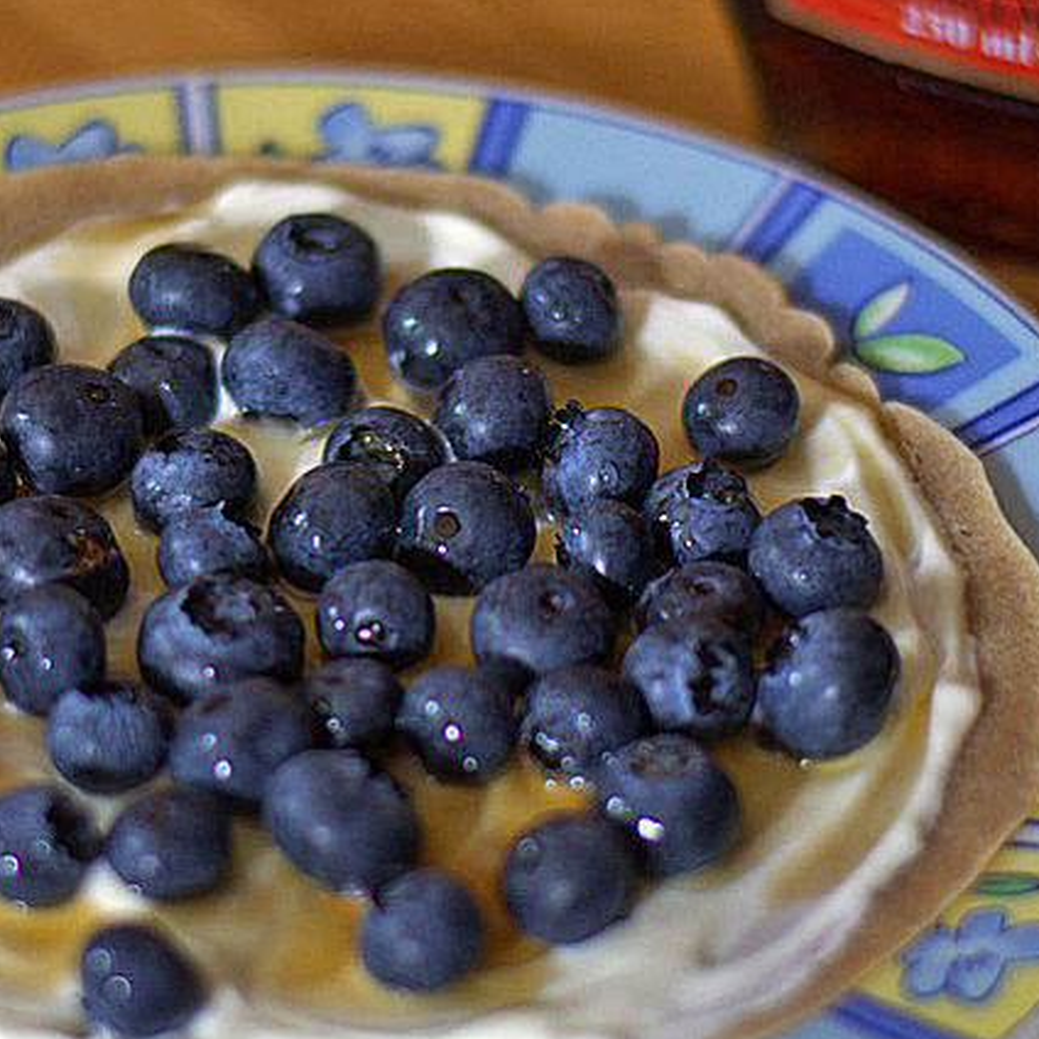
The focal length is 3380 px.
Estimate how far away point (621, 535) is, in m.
0.329
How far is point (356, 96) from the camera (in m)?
0.395
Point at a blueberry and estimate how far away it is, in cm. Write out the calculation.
Pixel: (219, 635)
Edges: (136, 645), (302, 626)
Apparent span = sqrt((302 - 136)^2 + (645 - 626)^2) = 167 px
True span: about 1.6 cm
Distance from the camera = focal length * true span / apparent span = 3380 * 1.6 / 167 = 32.4 cm
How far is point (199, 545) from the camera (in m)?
0.327
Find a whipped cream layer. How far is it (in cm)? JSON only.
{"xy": [265, 907], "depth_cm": 30.5}
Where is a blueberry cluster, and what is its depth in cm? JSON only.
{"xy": [354, 577], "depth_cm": 32.2}
